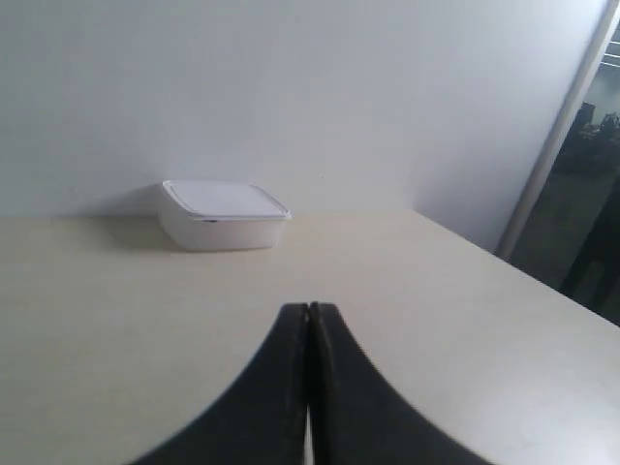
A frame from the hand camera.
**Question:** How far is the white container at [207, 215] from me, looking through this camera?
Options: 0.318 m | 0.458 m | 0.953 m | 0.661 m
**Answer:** 0.661 m

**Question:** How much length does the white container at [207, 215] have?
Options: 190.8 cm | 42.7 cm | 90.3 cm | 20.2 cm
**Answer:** 20.2 cm

